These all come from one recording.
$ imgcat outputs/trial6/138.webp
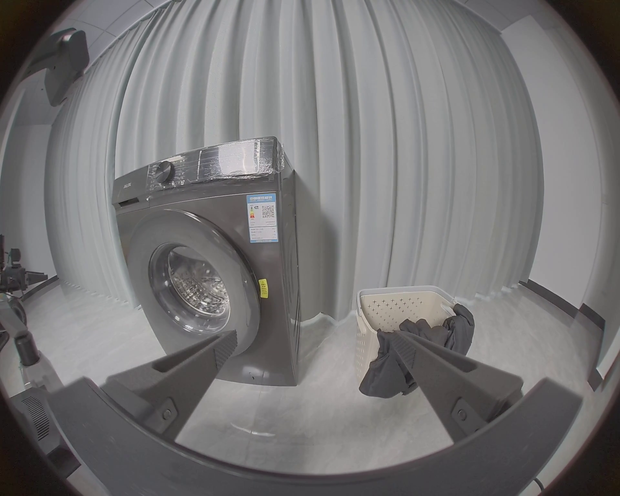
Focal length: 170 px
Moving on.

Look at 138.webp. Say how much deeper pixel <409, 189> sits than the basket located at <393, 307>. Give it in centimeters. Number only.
11.4

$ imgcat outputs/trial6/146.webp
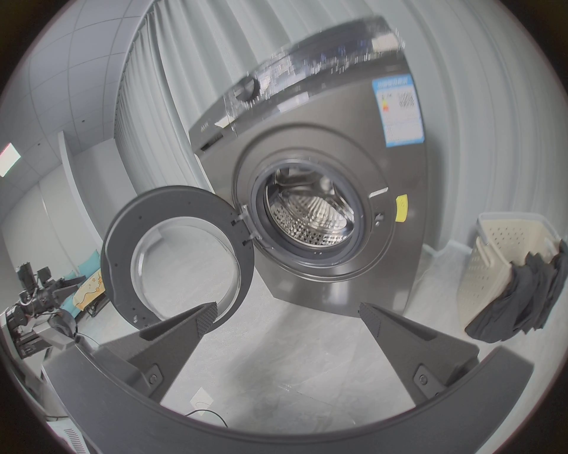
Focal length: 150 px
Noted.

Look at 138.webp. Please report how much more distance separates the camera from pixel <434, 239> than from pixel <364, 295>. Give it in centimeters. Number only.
19.9

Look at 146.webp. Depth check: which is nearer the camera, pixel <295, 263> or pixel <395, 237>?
pixel <395, 237>

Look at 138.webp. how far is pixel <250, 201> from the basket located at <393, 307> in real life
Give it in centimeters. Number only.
67.5

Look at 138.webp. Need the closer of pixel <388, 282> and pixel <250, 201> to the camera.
pixel <250, 201>

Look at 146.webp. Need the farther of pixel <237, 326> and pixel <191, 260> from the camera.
pixel <191, 260>

